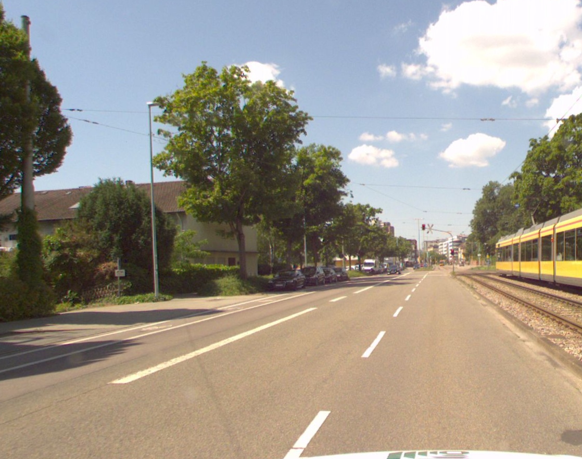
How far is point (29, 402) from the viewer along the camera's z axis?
6.72 meters

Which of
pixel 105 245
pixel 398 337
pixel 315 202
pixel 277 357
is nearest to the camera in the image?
pixel 277 357

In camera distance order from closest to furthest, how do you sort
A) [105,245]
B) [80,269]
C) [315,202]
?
[105,245], [80,269], [315,202]

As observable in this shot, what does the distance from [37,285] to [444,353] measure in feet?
55.8

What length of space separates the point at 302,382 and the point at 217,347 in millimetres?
3589

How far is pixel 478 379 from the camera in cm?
594

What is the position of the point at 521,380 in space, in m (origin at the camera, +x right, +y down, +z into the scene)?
(2.82, 1.84, 5.67)

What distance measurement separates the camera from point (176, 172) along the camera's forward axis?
3556 centimetres

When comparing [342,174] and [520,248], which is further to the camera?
[342,174]

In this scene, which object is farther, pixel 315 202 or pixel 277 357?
pixel 315 202

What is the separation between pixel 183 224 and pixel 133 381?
40.0 m

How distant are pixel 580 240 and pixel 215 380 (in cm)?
1575

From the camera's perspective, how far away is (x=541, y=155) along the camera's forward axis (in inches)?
1887

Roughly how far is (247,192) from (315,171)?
11.0 metres

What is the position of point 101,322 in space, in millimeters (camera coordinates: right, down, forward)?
(-6041, 3165, 19101)

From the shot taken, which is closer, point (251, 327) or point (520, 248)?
point (251, 327)

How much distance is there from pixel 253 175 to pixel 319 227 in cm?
2155

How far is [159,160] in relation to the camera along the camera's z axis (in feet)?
117

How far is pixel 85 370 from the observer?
28.4ft

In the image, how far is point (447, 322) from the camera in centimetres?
1191

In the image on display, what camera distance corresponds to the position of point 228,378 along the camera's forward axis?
7.07 metres

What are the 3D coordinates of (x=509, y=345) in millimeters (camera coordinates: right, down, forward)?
(3771, 1996, 8056)

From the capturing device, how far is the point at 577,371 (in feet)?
18.8
